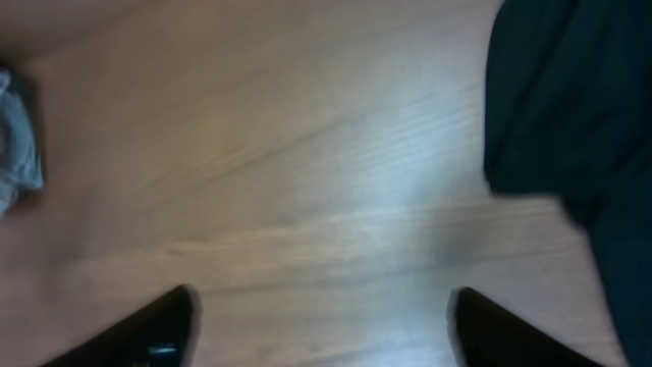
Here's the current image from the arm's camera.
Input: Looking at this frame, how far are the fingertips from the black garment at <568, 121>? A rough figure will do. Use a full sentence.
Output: Measured at the fingertips, my distance to the black garment at <568, 121> is 34 centimeters.
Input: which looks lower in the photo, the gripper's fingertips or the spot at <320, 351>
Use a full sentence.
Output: The spot at <320, 351> is lower in the photo.
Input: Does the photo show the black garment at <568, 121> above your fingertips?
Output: Yes.
